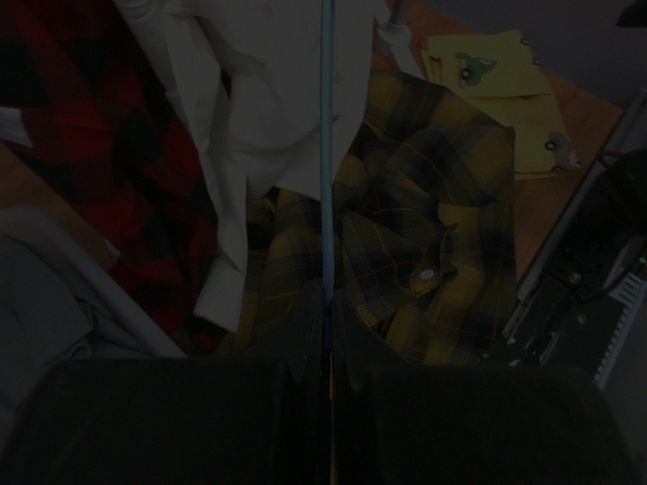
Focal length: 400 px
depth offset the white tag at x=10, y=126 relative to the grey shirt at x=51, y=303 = -110 mm
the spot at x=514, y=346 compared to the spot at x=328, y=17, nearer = the spot at x=328, y=17
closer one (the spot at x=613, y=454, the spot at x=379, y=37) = the spot at x=613, y=454
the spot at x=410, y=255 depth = 372 mm
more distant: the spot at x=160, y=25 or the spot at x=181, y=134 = the spot at x=181, y=134
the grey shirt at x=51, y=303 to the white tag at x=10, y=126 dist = 174 mm
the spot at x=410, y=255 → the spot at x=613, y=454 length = 347 mm
